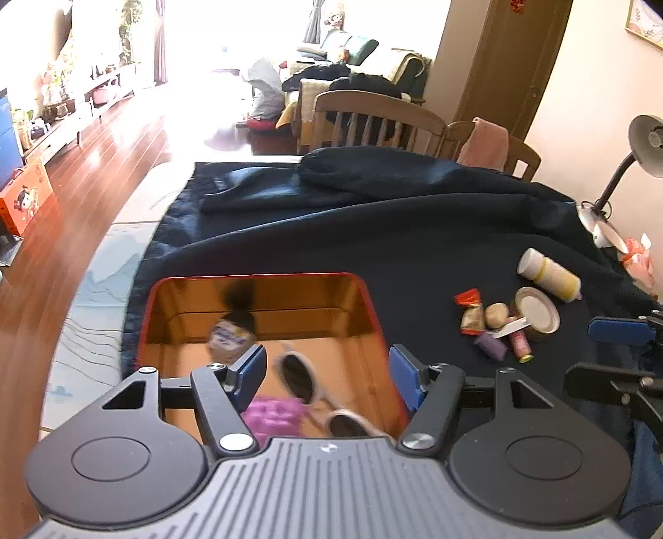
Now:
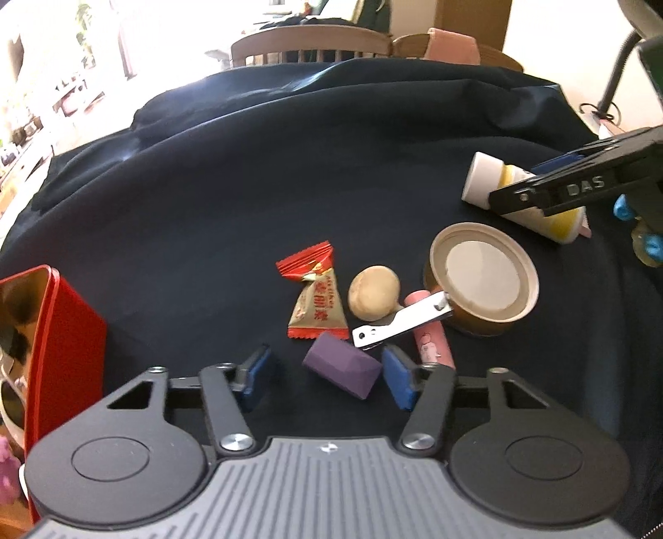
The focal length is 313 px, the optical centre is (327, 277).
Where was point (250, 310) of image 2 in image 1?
[440, 319]
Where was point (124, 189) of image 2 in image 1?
[342, 228]
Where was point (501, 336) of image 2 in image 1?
[542, 342]
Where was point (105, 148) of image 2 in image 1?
[268, 176]
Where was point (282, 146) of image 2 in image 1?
[434, 226]
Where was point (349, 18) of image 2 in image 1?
[390, 78]
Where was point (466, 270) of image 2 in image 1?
[529, 309]
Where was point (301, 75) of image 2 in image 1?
[423, 166]
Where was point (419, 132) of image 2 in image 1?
[496, 227]
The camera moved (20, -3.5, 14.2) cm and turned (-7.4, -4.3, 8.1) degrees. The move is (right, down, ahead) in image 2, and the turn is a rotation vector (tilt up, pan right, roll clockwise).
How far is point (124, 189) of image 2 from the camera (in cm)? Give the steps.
Match in image 1: (342, 228)
Lens distortion: too large to triangulate
Depth by eye ≈ 20.9 cm
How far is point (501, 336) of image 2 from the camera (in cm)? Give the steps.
Match in image 1: (542, 342)
Lens distortion: too large to triangulate
Depth by eye ≈ 16.9 cm
